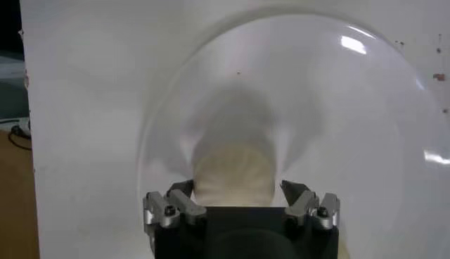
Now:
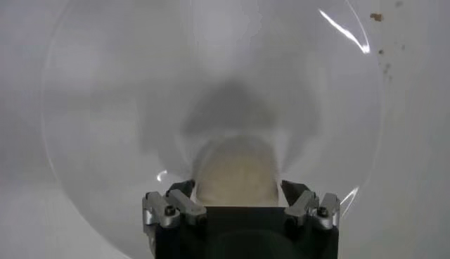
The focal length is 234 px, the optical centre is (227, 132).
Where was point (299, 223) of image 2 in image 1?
on the gripper
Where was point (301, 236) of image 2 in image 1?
on the gripper
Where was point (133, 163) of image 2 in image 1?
hidden
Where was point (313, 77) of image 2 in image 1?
[378, 141]
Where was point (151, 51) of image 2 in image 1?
[227, 124]
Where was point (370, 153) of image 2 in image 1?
[439, 214]
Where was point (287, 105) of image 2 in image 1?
[352, 168]
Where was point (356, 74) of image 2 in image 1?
[423, 138]
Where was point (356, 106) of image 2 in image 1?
[423, 168]
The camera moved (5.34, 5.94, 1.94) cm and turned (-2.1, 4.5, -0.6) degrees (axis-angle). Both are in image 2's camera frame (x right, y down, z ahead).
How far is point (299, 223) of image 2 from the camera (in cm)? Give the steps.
Same point in image 1: it moves with the camera, so can't triangulate
Estimated depth ~ 14.7 cm
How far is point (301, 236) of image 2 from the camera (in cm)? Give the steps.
Same point in image 1: it moves with the camera, so can't triangulate
Estimated depth ~ 13.8 cm
